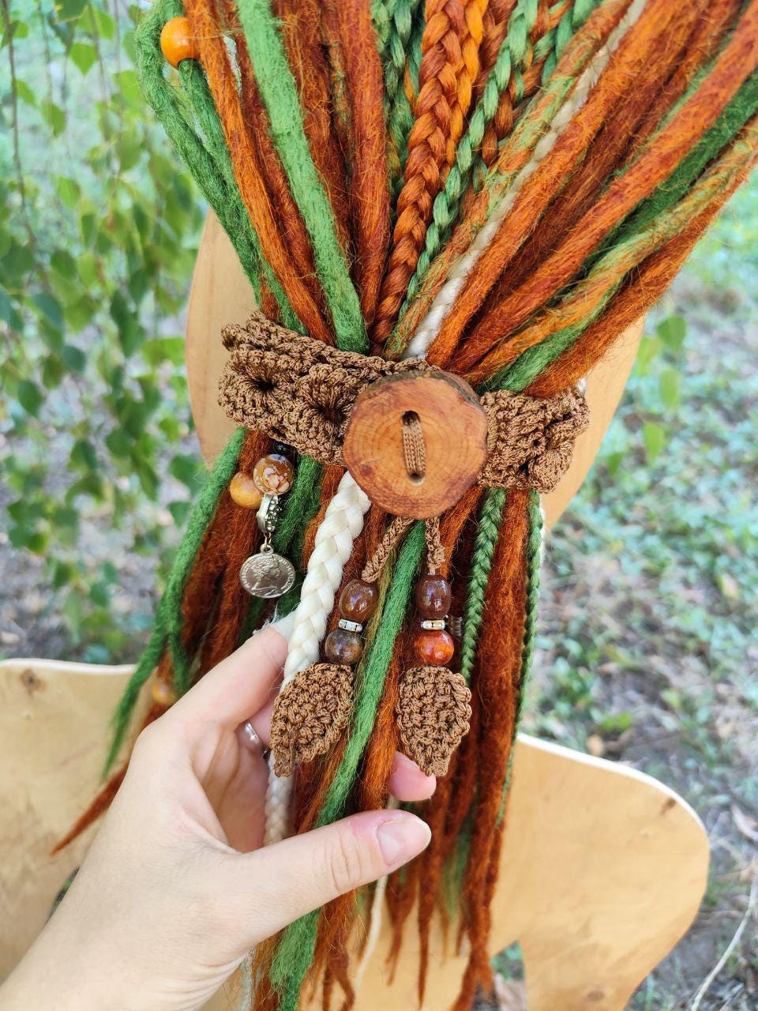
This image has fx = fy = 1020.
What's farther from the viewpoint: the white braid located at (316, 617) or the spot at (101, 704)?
the spot at (101, 704)
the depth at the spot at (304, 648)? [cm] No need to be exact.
33 centimeters
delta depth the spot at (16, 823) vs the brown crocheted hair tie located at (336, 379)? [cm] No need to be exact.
13 centimeters
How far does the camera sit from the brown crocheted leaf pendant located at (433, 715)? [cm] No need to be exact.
31 centimeters
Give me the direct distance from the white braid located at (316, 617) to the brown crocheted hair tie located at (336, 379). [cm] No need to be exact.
8 centimeters
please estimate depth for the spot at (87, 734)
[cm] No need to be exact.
44 centimeters
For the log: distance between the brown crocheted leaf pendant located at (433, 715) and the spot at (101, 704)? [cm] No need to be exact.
19 centimeters
